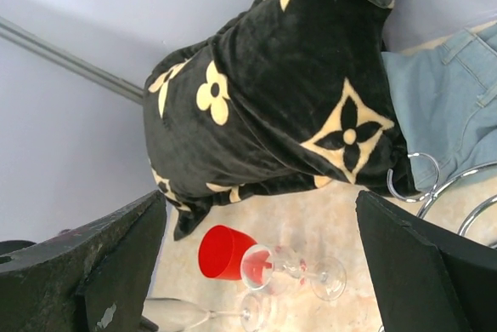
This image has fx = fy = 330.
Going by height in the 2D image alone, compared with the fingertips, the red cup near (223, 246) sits lower.
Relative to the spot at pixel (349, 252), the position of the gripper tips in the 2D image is higher.
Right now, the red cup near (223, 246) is 40cm from the gripper tips.
